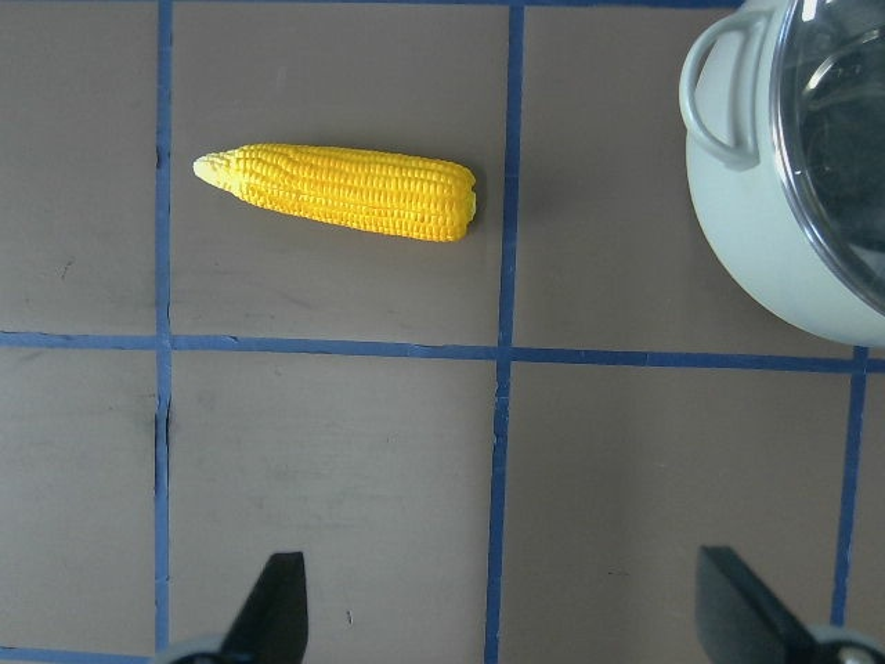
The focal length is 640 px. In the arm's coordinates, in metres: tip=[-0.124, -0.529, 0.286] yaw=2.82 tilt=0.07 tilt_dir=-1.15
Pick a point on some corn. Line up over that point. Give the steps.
Corn: at (367, 190)
Going straight down, the gripper lands at: (484, 395)
Error right in the picture: about -0.072 m
Error up in the picture: about 0.134 m
Picture right, in the arm's axes = (cos(yaw), sin(yaw)) = (cos(2.82), sin(2.82)) = (-0.949, 0.316)
Picture up, in the arm's axes = (-sin(yaw), cos(yaw)) = (-0.316, -0.949)
Move = error right * picture right + error up * picture up = -0.072 * (-0.949, 0.316) + 0.134 * (-0.316, -0.949) = (0.026, -0.150) m
Goal = tip + move = (-0.124, -0.529) + (0.026, -0.150) = (-0.098, -0.679) m
Length of the move = sqrt(0.026^2 + (-0.150)^2) = 0.152 m
Already lined up (within 0.02 m)? 0.152 >= 0.02, so no
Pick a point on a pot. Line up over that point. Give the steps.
Pot: at (781, 83)
Going straight down, the gripper lands at: (484, 395)
Error right in the picture: about 0.135 m
Error up in the picture: about 0.164 m
Picture right, in the arm's axes = (cos(yaw), sin(yaw)) = (cos(2.82), sin(2.82)) = (-0.949, 0.316)
Picture up, in the arm's axes = (-sin(yaw), cos(yaw)) = (-0.316, -0.949)
Move = error right * picture right + error up * picture up = 0.135 * (-0.949, 0.316) + 0.164 * (-0.316, -0.949) = (-0.180, -0.113) m
Goal = tip + move = (-0.124, -0.529) + (-0.180, -0.113) = (-0.304, -0.642) m
Length of the move = sqrt((-0.180)^2 + (-0.113)^2) = 0.213 m
Already lined up (within 0.02 m)? 0.213 >= 0.02, so no
